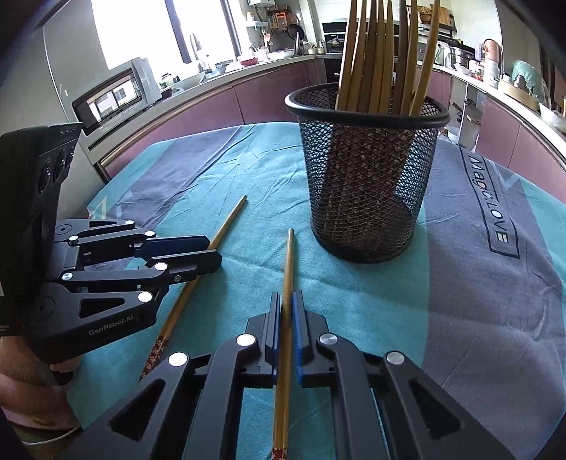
**What is the depth value of pixel column 266, row 103?
(A) 106.2 centimetres
(B) 71.2 centimetres**
(A) 106.2 centimetres

**Estimate depth: pixel column 189, row 90.
(A) 33.1 centimetres
(B) 18.4 centimetres
(C) 107.1 centimetres
(D) 59.6 centimetres**
(D) 59.6 centimetres

**How far away from the viewer does pixel column 442, row 354 sit?
(A) 8.2 centimetres
(B) 12.1 centimetres
(C) 5.5 centimetres
(D) 3.7 centimetres**
(A) 8.2 centimetres

